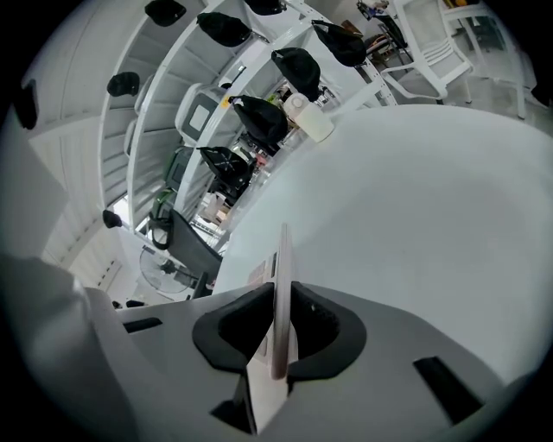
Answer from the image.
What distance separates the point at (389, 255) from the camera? 0.080 metres
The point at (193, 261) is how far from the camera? 0.788 metres
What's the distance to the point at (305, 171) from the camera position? 0.297 metres
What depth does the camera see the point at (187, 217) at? 1.177 metres
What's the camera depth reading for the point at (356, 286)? 0.089 metres
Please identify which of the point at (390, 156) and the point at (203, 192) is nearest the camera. The point at (390, 156)
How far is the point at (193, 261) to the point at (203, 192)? 0.777 metres
